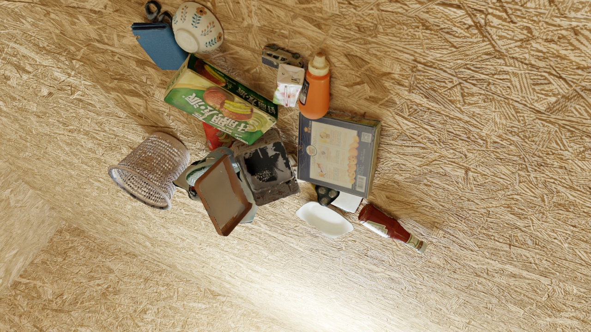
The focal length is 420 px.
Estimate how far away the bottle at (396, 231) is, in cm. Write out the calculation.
Edges: (360, 210), (424, 251)
True span ≈ 21.2 cm
Span in the image = sqrt((424 - 360)^2 + (251 - 210)^2) = 76 px
Depth = focal length * true span / span in the image = 420 * 21.2 / 76 = 117.2 cm
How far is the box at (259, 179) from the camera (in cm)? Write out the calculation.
Edges: (201, 202), (286, 151)
True span ≈ 25.3 cm
Span in the image = sqrt((286 - 201)^2 + (202 - 151)^2) = 99 px
Depth = focal length * true span / span in the image = 420 * 25.3 / 99 = 107.3 cm
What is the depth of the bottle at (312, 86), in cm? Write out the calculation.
Edges: (317, 52), (317, 119)
True span ≈ 13.6 cm
Span in the image = 119 - 52 = 67 px
Depth = focal length * true span / span in the image = 420 * 13.6 / 67 = 85.3 cm
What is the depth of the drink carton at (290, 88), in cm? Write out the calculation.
Edges: (292, 65), (285, 106)
True span ≈ 8.7 cm
Span in the image = sqrt((292 - 285)^2 + (106 - 65)^2) = 42 px
Depth = focal length * true span / span in the image = 420 * 8.7 / 42 = 87.0 cm
